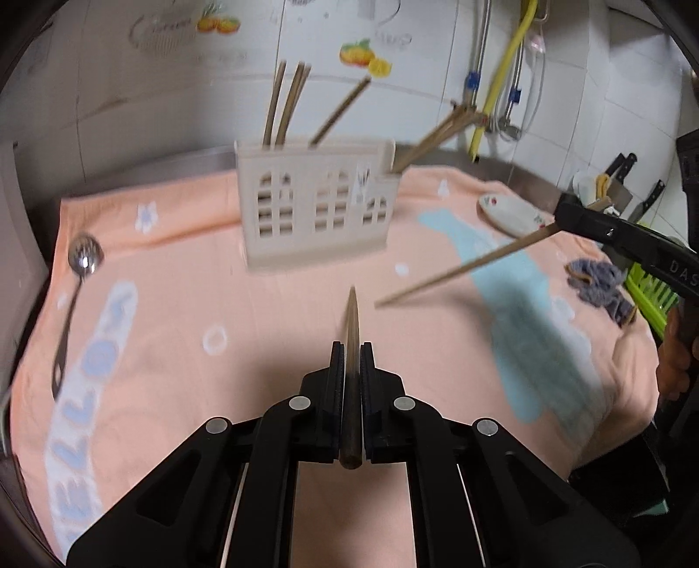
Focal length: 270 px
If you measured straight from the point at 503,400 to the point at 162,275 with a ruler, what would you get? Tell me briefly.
Between the point at 503,400 and the point at 162,275, the distance is 15.8 in.
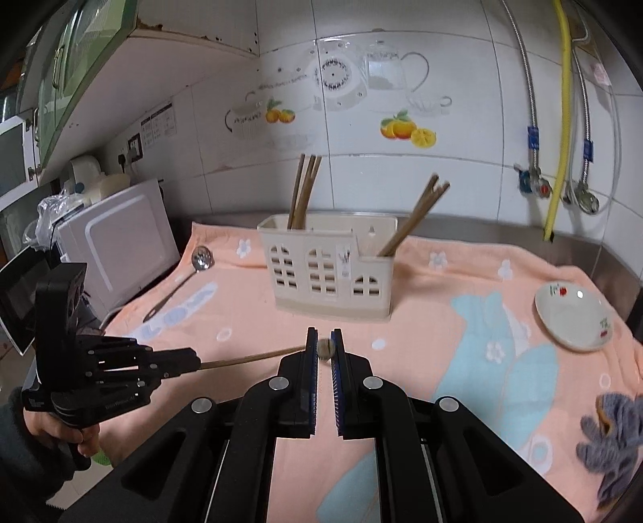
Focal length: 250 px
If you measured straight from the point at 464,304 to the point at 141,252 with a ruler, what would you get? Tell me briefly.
Between the point at 464,304 and the point at 141,252, the distance is 27.5 in.
